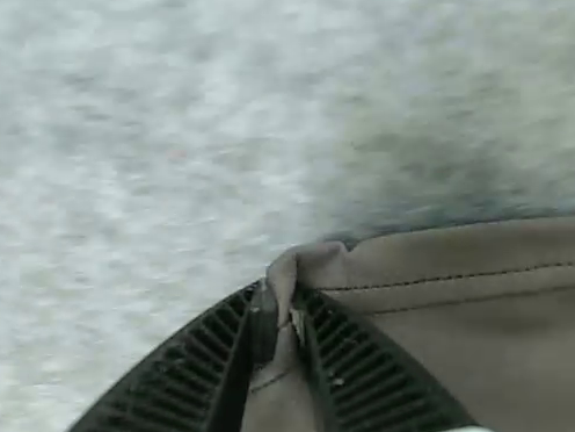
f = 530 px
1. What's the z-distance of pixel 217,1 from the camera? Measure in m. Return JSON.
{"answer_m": 0.110}
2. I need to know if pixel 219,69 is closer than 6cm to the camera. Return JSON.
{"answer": false}
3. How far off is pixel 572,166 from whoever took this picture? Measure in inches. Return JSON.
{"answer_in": 4.8}
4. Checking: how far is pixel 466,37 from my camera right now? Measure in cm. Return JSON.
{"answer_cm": 10.9}
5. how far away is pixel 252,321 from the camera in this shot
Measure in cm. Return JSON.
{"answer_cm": 11.4}
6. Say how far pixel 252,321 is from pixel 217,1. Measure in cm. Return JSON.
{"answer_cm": 6.7}
